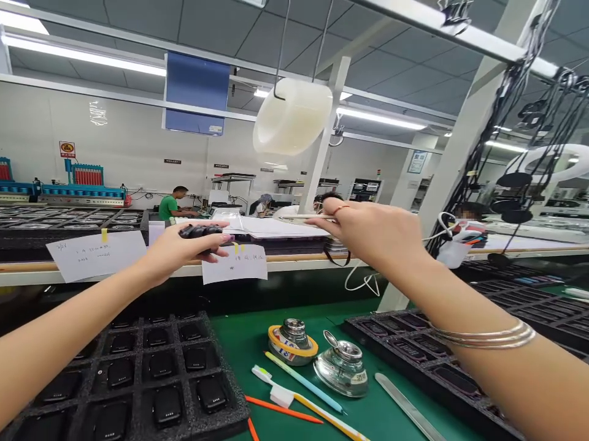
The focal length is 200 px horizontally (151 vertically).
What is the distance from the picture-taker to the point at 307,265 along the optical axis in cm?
52.5

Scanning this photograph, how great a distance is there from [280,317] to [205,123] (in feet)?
2.90

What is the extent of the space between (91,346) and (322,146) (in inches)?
43.08

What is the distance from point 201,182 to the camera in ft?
10.02

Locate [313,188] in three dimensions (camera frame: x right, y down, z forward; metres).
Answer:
(0.072, -0.185, 0.970)

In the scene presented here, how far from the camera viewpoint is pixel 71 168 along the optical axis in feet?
5.94

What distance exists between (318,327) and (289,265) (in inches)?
9.59

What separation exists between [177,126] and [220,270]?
679 millimetres

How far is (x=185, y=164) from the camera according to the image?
2.86 meters

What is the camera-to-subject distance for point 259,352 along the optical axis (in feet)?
1.44

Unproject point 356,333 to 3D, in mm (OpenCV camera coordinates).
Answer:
(139, 369, 577)

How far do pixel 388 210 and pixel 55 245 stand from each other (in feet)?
1.47

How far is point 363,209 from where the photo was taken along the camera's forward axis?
27.3cm

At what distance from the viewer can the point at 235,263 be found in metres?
0.39

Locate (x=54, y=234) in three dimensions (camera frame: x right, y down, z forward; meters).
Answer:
(-0.344, 0.028, 0.186)

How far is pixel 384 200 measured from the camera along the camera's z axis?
5.37 metres

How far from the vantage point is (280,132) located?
0.28 metres
